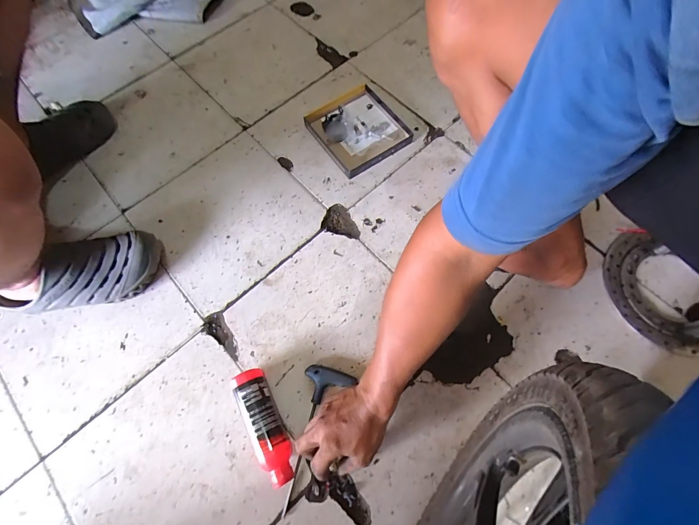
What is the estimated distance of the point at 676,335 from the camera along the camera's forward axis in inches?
21.17

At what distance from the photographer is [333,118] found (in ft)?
2.259

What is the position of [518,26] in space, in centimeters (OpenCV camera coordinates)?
(13.2, -18.5, 25.9)

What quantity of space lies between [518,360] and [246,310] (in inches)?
18.08

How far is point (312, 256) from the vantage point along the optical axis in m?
0.606

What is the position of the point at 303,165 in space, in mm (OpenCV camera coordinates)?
(-94, -200, 680)

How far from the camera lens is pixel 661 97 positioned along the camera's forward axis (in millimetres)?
160

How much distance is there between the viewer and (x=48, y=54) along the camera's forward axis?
79.9 centimetres

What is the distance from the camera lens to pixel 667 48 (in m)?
0.143

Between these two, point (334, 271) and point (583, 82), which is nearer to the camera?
point (583, 82)

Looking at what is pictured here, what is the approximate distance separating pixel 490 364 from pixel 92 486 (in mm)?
627

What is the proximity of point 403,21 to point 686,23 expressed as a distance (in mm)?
860

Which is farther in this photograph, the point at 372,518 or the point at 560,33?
the point at 372,518

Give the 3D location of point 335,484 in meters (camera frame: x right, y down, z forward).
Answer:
(-0.020, 0.321, 0.479)

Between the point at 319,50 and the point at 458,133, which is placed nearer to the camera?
the point at 458,133

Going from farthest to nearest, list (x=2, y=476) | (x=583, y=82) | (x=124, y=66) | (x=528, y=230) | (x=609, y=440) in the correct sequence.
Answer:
(x=124, y=66)
(x=2, y=476)
(x=528, y=230)
(x=583, y=82)
(x=609, y=440)

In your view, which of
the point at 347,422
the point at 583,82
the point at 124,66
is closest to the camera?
the point at 583,82

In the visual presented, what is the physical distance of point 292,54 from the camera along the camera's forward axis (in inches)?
30.97

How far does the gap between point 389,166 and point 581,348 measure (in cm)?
46.5

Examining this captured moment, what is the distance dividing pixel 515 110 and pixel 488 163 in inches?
1.43

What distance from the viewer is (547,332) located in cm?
55.0

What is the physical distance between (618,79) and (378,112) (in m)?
0.607

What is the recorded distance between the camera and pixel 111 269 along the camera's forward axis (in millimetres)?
555
